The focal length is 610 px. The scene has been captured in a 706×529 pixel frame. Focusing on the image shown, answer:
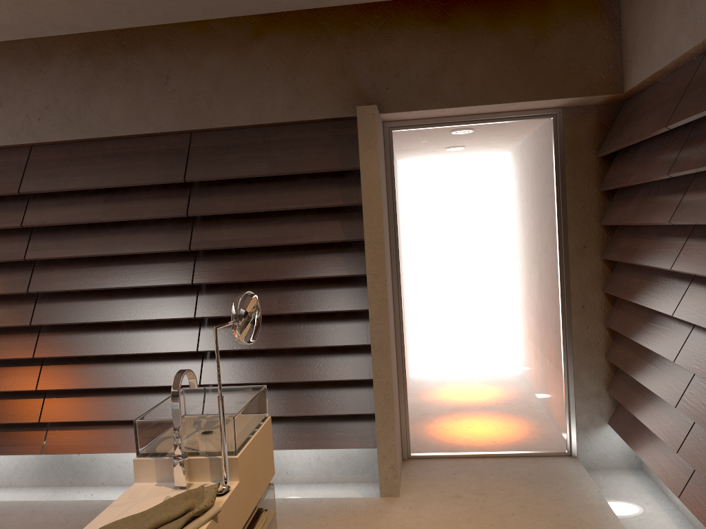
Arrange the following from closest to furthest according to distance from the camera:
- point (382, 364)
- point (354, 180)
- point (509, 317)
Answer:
point (382, 364) < point (354, 180) < point (509, 317)

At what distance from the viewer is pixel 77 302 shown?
3535 millimetres

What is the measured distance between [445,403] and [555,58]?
201 centimetres

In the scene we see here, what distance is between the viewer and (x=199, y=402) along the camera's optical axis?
237 cm

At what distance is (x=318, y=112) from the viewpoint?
333 cm

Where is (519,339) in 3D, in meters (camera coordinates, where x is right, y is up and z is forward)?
(0.97, -0.43, 3.55)

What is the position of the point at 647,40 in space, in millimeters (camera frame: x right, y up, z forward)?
(1341, 1021, 2781)

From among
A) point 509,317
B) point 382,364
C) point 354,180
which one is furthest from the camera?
point 509,317

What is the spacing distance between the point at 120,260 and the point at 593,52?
2808 mm

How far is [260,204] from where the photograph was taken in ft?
10.9

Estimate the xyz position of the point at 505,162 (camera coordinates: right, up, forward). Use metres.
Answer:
(0.87, 0.59, 3.50)

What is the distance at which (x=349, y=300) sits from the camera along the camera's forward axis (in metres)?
3.32

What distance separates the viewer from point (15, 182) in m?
3.50

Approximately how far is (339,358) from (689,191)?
1.88 m

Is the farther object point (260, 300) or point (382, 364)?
point (260, 300)

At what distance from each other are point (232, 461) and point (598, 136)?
265cm

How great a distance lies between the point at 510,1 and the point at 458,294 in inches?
63.4

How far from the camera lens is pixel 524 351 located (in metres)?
3.55

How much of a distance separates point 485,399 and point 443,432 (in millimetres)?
314

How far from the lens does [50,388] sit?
11.5 feet

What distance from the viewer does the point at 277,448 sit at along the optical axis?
339 cm

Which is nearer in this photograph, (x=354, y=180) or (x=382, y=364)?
(x=382, y=364)
